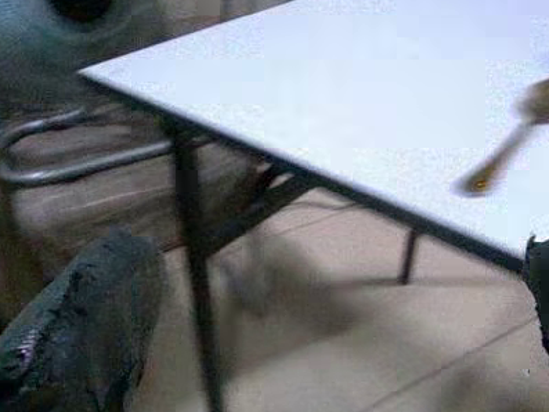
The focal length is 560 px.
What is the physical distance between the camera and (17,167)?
36.76 inches

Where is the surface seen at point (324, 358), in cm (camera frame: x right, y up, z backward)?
(9.2, -28.4, -104.7)

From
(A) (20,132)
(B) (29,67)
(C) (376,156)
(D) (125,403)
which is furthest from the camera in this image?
(A) (20,132)

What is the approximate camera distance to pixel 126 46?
870 millimetres

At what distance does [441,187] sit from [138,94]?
282 mm

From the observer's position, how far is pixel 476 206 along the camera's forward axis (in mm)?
321

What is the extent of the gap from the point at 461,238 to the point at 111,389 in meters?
0.255

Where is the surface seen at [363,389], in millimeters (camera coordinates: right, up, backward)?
(155, -322, -986)

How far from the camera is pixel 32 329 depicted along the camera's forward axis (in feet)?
0.221

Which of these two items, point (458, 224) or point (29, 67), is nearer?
point (458, 224)

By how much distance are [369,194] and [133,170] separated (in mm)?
637

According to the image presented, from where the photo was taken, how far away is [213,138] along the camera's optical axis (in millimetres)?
438

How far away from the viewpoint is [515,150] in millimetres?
367

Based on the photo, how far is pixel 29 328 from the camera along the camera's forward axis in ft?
0.222

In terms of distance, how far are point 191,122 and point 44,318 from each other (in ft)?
1.283

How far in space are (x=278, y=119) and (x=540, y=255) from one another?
0.352 meters

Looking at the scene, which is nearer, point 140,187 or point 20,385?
point 20,385

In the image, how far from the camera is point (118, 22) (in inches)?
33.19

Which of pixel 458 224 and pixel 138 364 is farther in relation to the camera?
pixel 458 224

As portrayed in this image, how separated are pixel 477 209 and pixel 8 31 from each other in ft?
2.426

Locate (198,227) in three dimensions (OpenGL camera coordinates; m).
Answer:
(-0.085, -0.024, -0.643)

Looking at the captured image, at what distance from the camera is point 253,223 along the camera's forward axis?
0.719m

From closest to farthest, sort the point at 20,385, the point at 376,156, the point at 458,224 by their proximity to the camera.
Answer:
the point at 20,385
the point at 458,224
the point at 376,156
